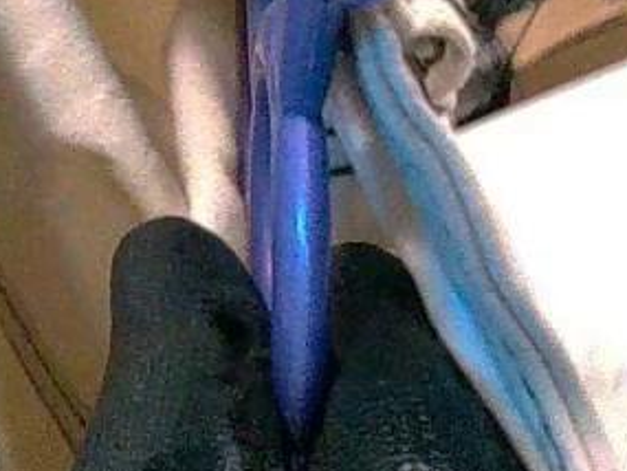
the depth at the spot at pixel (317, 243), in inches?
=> 3.0 inches
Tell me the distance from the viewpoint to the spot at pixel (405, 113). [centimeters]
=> 7.4 centimeters
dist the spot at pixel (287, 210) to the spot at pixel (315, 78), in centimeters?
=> 1.2 centimeters
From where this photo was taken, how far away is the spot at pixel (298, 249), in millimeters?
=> 76 millimeters
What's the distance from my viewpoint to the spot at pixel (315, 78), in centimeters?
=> 7.5 centimeters
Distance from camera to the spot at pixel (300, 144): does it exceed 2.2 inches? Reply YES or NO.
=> YES
